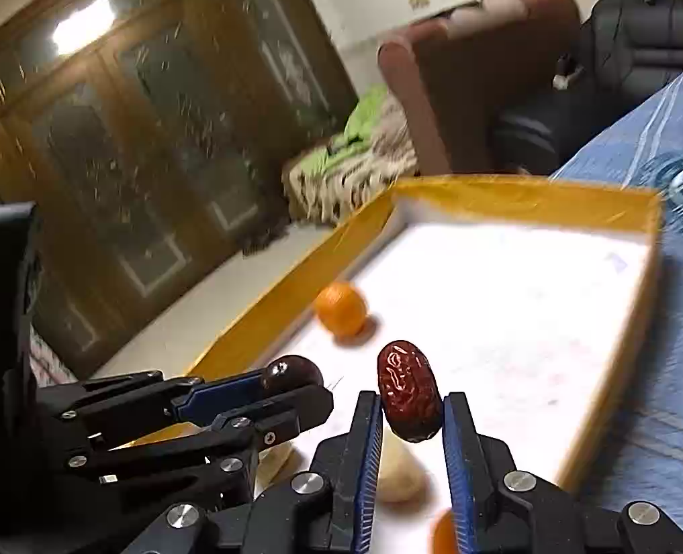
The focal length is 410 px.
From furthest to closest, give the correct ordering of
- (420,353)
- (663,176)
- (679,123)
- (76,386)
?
(679,123)
(663,176)
(76,386)
(420,353)

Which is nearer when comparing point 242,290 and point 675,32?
point 675,32

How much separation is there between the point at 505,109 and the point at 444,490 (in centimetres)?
135.7

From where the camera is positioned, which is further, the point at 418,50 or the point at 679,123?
the point at 418,50

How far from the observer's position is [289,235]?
2.780 metres

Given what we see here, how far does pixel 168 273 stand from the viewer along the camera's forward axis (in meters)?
2.843

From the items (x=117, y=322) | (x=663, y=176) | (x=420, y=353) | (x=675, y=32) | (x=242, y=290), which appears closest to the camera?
(x=420, y=353)

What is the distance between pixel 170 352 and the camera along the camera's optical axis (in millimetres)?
2247

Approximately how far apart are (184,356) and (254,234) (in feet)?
4.078

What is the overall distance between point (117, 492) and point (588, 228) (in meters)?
0.288

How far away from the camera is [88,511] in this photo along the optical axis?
81mm

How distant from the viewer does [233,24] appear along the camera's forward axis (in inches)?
101.37

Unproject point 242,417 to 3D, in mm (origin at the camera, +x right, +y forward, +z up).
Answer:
(-39, 147, -52)

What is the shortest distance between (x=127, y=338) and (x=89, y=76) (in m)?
1.890

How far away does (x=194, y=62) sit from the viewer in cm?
253.9

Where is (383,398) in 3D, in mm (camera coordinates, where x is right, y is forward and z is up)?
(11, 110, -33)

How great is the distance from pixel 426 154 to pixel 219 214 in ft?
6.517

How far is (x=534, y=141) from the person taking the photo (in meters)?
1.112

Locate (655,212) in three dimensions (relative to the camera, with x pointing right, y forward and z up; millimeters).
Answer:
(173, 180, 40)

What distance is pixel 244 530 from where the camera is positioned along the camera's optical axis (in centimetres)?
6.4

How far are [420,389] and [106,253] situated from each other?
3.008m

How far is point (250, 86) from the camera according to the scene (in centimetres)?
279.1

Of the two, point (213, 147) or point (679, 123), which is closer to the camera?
point (679, 123)
